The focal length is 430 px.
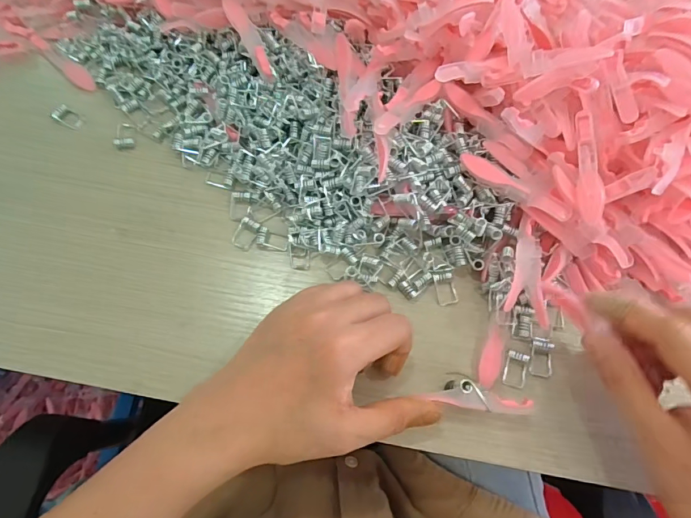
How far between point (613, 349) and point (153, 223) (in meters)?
0.30

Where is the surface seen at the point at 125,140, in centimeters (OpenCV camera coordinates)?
(-16.8, -9.0, 32.4)

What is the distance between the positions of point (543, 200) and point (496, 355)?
0.346ft

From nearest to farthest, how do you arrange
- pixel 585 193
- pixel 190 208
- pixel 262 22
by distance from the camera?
pixel 585 193, pixel 190 208, pixel 262 22

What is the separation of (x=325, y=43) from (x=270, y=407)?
0.26 m

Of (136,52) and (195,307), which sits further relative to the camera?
(136,52)

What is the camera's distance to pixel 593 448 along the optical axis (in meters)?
0.25

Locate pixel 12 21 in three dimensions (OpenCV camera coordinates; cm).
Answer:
(-29.0, -20.7, 37.0)

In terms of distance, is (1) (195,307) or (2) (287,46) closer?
(1) (195,307)

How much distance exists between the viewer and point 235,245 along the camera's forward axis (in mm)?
300

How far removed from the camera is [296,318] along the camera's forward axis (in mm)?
234

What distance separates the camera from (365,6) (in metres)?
0.34

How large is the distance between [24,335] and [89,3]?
0.28 m

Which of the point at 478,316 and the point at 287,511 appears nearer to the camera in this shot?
the point at 478,316

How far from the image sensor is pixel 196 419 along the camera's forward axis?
8.85 inches

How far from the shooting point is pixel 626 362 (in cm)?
21.8

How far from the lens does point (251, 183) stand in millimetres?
312

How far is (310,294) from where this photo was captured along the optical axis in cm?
25.2

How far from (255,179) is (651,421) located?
0.27 m

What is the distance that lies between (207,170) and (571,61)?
0.26 metres

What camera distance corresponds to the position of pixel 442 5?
294 mm

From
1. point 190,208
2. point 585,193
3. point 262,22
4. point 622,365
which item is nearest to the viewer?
point 622,365

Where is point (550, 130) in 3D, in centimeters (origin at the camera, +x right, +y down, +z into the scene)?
(13.8, -8.6, 28.5)
